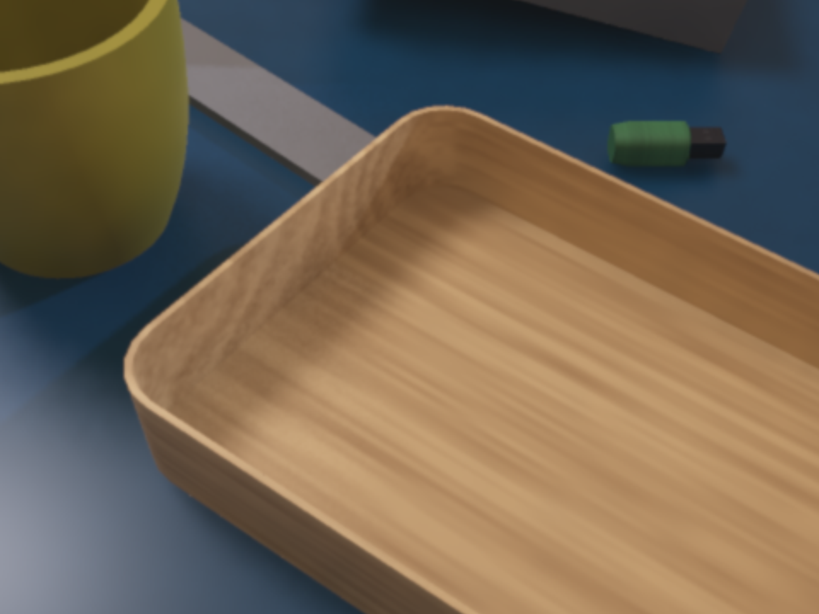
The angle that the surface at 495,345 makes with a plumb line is 90°.
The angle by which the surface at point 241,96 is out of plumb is 90°.
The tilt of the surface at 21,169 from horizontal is 85°.
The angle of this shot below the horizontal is 48°.
